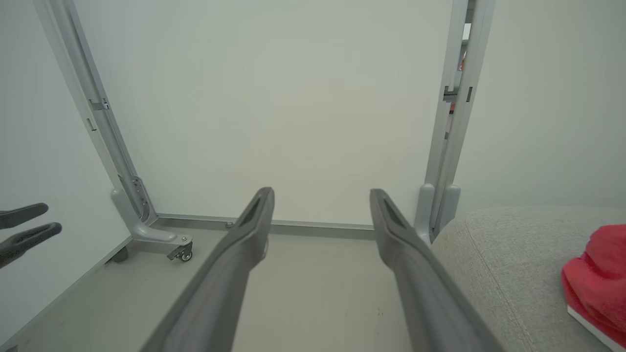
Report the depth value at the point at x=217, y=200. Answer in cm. 79.1 cm
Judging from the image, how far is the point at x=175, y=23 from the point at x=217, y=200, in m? 0.505 m
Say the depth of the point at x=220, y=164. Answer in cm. 72.6 cm
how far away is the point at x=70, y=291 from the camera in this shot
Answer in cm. 56.9 cm
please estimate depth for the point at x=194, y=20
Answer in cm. 55.3 cm
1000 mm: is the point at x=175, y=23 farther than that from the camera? No
